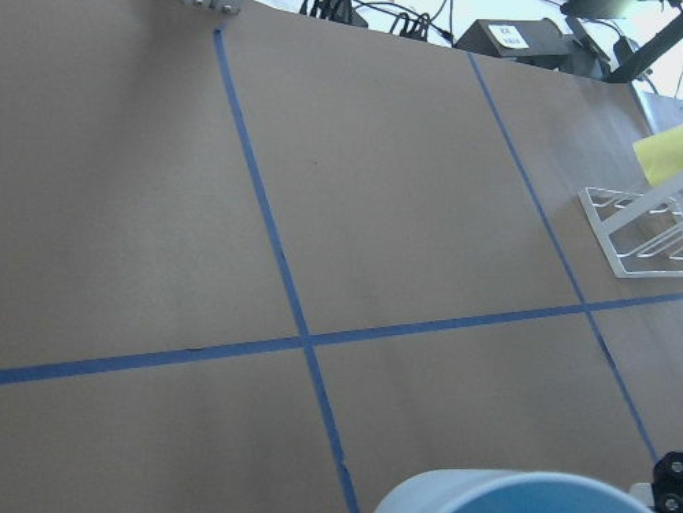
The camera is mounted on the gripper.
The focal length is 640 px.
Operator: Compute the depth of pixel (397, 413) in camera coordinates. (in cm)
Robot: 53.9
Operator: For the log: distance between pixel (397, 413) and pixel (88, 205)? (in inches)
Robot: 11.9
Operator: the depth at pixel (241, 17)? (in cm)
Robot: 68.6
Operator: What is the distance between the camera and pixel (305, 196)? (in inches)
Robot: 23.9
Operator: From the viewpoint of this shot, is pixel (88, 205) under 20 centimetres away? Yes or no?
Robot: no
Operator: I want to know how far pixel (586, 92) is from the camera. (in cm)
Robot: 105.0
